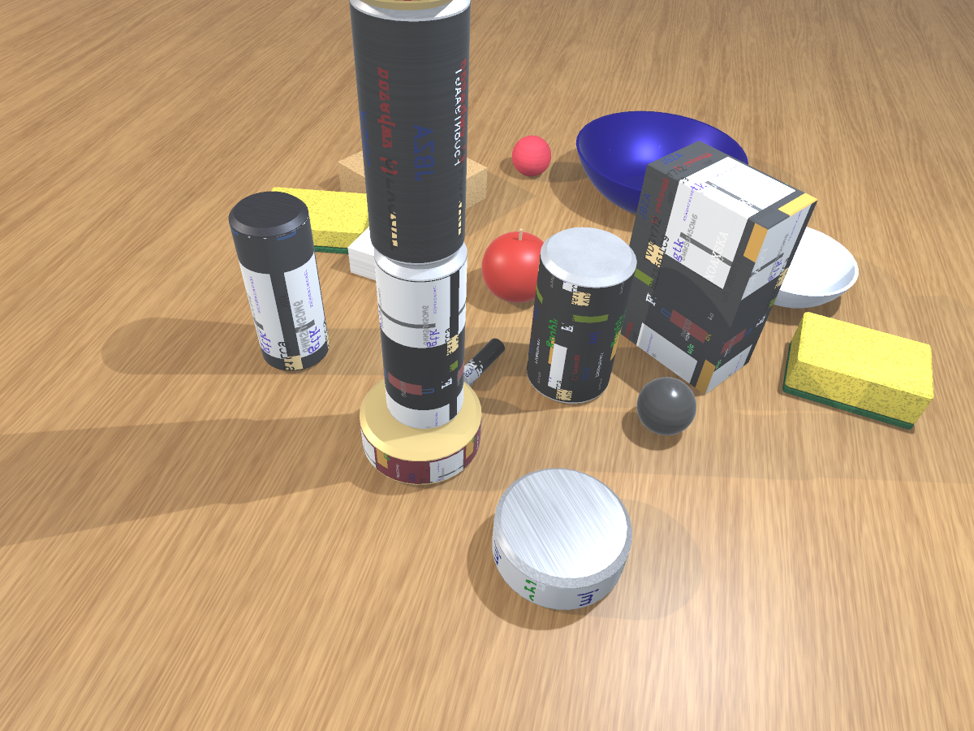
1. The can at (423, 338) is how far from the box at (709, 261) in cm? Return JSON.
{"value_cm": 21.8}
2. What distance is the spot at (559, 573) from the camera at in cm? Return JSON.
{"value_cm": 41.0}
3. How far does the camera sit from the box at (709, 261) in cm? Return JSON.
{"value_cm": 50.0}
4. Looking at this photo, is the sponge at (859, 370) or the can at (423, 338) farther from where the picture was taken? Return JSON.
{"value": "sponge"}
5. Please report the distance between the lens and the spot at (789, 161). Use cm. Return JSON.
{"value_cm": 83.6}
6. depth check: the spot at (823, 239) vs the spot at (142, 488), which is farther
Return JSON.
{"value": "spot at (823, 239)"}
7. what is the distance from camera to the spot at (791, 307) minus the distance to the spot at (322, 670)
Use cm. Return JSON.
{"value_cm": 22.6}
